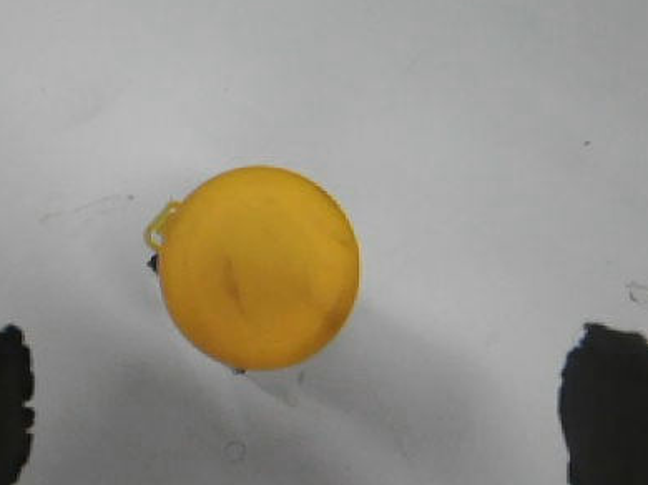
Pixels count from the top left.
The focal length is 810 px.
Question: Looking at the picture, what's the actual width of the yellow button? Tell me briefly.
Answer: Just about 39 millimeters.

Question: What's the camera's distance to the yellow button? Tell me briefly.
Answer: Depth: 153 millimeters.

